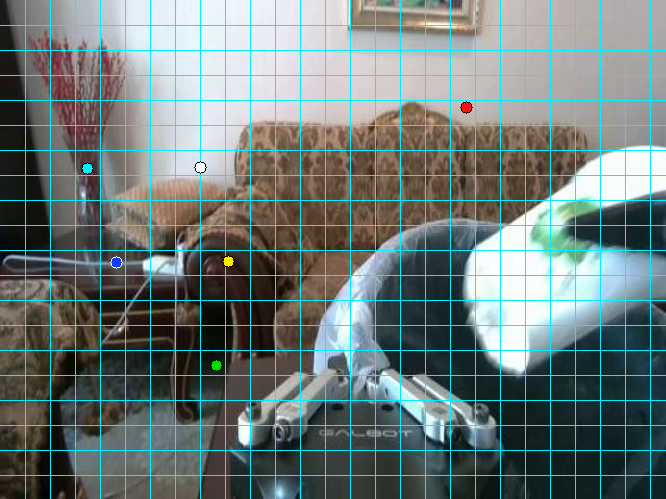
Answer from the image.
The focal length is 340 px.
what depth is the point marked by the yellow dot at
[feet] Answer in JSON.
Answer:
{"answer_ft": 4.2}
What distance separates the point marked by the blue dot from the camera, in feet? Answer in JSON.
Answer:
{"answer_ft": 5.0}
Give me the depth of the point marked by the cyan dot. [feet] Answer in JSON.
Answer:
{"answer_ft": 6.0}
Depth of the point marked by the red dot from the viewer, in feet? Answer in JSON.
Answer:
{"answer_ft": 7.2}
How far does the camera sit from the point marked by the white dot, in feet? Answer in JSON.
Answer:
{"answer_ft": 6.8}
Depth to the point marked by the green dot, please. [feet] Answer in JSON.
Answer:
{"answer_ft": 5.0}
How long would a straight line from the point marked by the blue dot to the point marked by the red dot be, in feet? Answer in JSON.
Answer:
{"answer_ft": 6.9}
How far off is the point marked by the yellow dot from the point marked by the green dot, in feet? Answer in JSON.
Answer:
{"answer_ft": 1.5}
